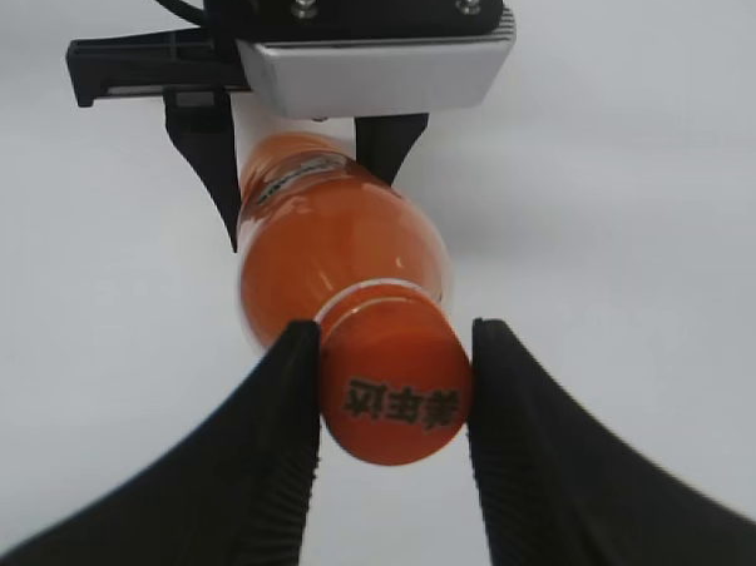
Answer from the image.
Q1. Up or down: where is the meinianda bottle located at column 329, row 244 in the image relative to the cap located at column 391, row 395?
A: down B: up
A1. B

Q2. Along the horizontal axis, is the meinianda bottle located at column 329, row 244 right of the end effector?
A: No B: Yes
A2. A

